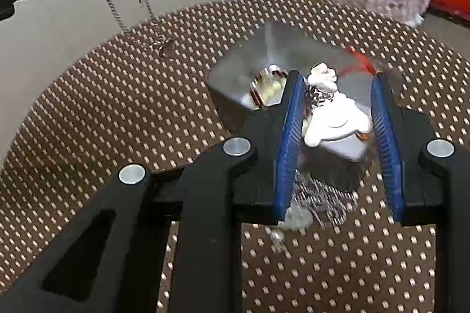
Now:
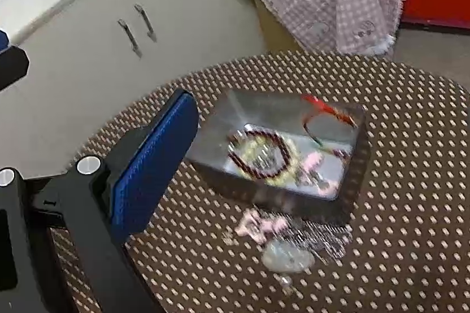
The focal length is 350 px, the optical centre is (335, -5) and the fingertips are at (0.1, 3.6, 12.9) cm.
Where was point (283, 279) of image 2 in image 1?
[274, 234]
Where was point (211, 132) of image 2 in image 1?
[236, 63]
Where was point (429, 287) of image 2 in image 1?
[420, 275]
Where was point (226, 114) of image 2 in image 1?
[257, 48]
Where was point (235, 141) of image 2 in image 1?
[259, 78]
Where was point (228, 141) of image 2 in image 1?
[251, 76]
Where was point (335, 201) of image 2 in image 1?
[355, 163]
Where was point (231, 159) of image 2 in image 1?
[251, 95]
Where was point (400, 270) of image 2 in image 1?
[397, 251]
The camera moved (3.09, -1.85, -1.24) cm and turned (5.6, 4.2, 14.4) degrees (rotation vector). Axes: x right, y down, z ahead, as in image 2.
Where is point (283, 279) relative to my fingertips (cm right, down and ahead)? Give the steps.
Match in image 1: (274, 234)
Lens distortion: too large to triangulate
Estimated depth ≈ 21.0 cm
Right of the camera ≈ -4.2 cm
Down from the camera ≈ 22.9 cm
From the fingertips = (right, down, depth) − fingertips = (-4.2, 22.9, 21.0) − (0.1, 3.6, 12.9) = (-4.3, 19.3, 8.1) cm
If I closed now, would that point be between the fingertips? no
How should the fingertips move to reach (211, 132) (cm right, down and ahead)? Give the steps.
Match in image 1: (236, 63)
Lens distortion: too large to triangulate
Estimated depth ≈ 29.9 cm
Right of the camera ≈ -11.7 cm
Down from the camera ≈ 13.0 cm
From the fingertips = (right, down, depth) − fingertips = (-11.7, 13.0, 29.9) − (0.1, 3.6, 12.9) = (-11.8, 9.4, 17.0) cm
If I closed now, would that point be between the fingertips? no
